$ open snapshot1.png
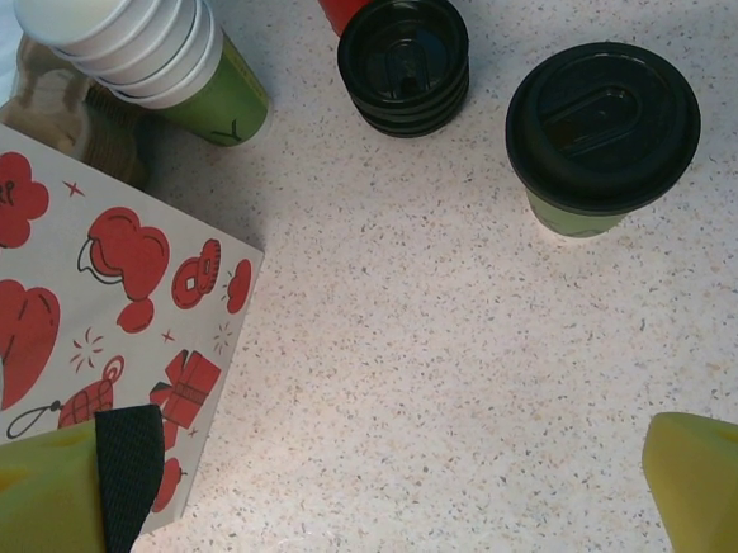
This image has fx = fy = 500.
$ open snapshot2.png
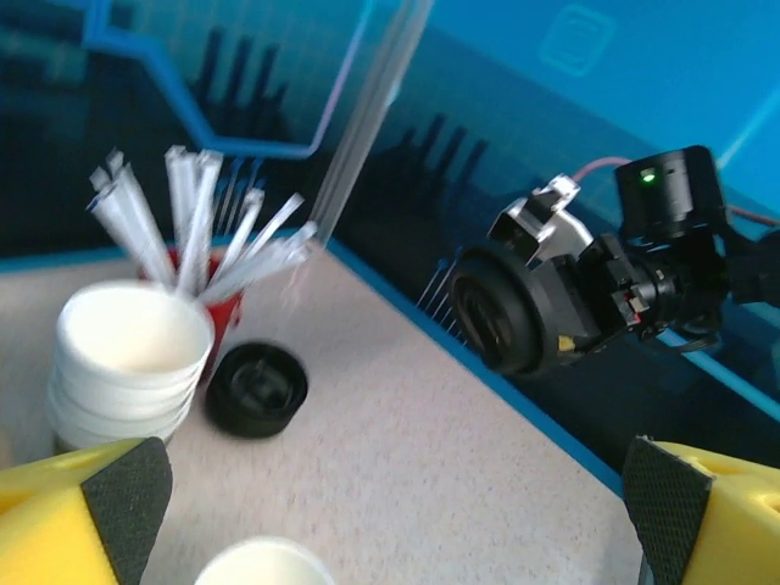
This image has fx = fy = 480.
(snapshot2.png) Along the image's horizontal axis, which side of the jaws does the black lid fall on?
left
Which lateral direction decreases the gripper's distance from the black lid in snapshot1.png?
right
